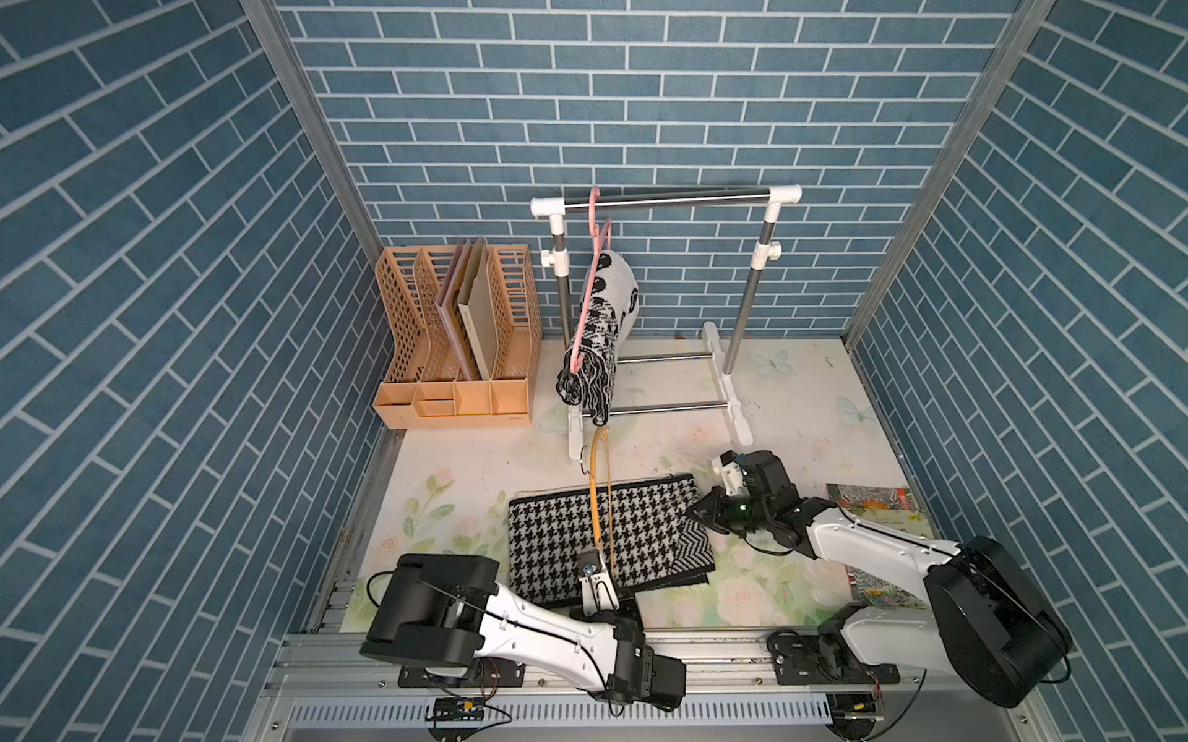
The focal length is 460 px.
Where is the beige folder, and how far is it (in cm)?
(478, 316), 89.2 cm
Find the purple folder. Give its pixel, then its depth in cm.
(458, 257), 95.9 cm
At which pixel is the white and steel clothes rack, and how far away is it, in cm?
(557, 263), 79.8 cm
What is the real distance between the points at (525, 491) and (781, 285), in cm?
78.8
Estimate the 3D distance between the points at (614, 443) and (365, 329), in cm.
61.4
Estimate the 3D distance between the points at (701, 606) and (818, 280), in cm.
80.8
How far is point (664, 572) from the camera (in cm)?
81.9
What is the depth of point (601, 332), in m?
0.799
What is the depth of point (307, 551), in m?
0.826
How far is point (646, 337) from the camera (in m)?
1.269
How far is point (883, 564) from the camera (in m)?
0.528
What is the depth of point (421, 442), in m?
1.027
